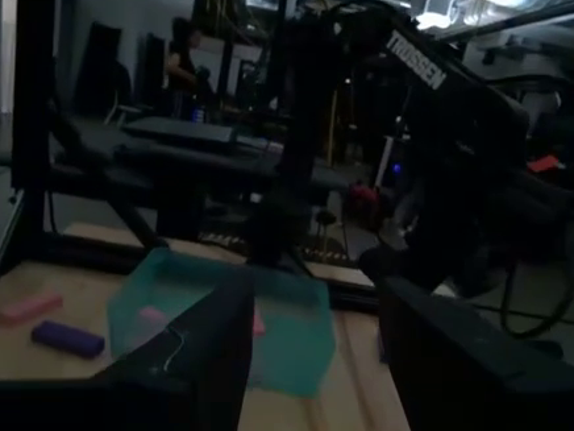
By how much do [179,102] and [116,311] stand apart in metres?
4.544

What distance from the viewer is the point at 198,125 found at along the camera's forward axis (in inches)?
45.95

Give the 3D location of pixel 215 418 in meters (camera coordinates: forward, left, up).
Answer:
(0.072, 0.012, -0.034)

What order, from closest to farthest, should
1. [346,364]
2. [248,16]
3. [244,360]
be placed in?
[244,360] → [346,364] → [248,16]

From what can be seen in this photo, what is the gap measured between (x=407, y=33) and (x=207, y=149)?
0.596 metres

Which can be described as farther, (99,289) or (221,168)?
(221,168)

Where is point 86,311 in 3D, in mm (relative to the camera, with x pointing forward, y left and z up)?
(540, 258, -123)

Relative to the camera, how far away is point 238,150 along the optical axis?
3.442 feet

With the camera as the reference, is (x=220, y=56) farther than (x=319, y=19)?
Yes

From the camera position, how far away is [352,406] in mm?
476

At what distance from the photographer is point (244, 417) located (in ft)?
1.395

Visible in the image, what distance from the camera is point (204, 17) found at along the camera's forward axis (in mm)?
4519

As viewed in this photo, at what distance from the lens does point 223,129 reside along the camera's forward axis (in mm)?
1146

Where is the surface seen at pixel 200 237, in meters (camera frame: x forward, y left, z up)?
(0.963, 0.195, -0.050)

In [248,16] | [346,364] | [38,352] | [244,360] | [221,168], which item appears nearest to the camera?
[244,360]

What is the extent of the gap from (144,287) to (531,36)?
5562 mm

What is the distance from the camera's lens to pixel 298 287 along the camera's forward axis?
2.081 ft

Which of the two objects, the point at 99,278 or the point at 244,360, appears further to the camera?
the point at 99,278

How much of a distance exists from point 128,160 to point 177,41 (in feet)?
13.409

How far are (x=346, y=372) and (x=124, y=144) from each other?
75.6 cm

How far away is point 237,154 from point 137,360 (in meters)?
0.963

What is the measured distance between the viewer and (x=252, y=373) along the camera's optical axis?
18.45 inches

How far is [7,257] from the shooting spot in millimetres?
589
